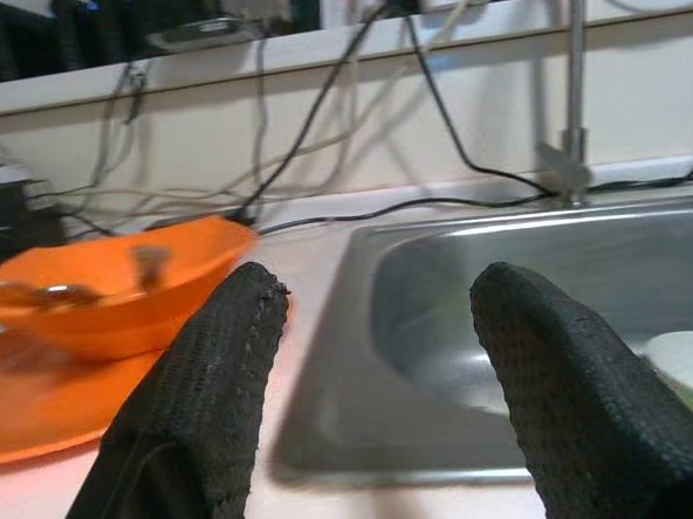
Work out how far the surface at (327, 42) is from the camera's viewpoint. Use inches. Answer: Approximately 22.1 inches.
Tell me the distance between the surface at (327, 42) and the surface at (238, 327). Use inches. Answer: Approximately 22.0 inches.
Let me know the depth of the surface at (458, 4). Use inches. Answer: Approximately 20.3 inches.
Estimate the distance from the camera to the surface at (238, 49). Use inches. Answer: Approximately 22.7 inches.
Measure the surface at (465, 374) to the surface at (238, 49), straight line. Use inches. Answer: Approximately 18.9 inches.
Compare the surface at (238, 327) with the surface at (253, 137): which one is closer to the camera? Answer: The surface at (238, 327).
